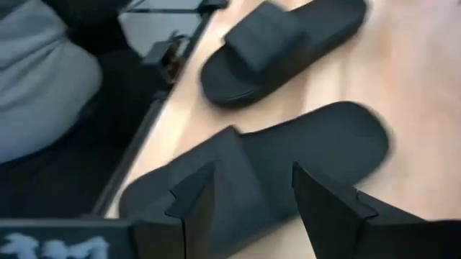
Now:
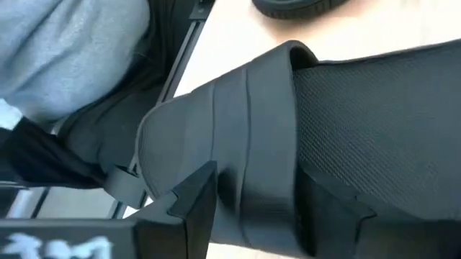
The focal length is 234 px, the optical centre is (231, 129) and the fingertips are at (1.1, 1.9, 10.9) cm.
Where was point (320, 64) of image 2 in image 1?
[244, 135]
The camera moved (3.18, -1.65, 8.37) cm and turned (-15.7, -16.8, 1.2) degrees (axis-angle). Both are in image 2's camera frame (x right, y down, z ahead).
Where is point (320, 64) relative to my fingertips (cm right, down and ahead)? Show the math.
Match in image 1: (244, 135)
Lens distortion: small
With the camera's turn undone = (244, 135) rotated by (15.7, 16.8, -1.2) degrees = (318, 66)
Disparity in x = 318 - 320 = -2 px, too small to triangulate
Depth ≈ 13.6 cm
Right of the camera = (x - centre x) × depth / focal length = (320 - 231) × 13.6 / 234 = 5.2 cm
Down from the camera = (y - centre y) × depth / focal length = (64 - 129) × 13.6 / 234 = -3.8 cm
From the fingertips = (right, down, depth) - fingertips = (5.2, -3.8, 13.6) - (1.1, 1.9, 10.9) = (4.1, -5.7, 2.7) cm
Between the fingers? no
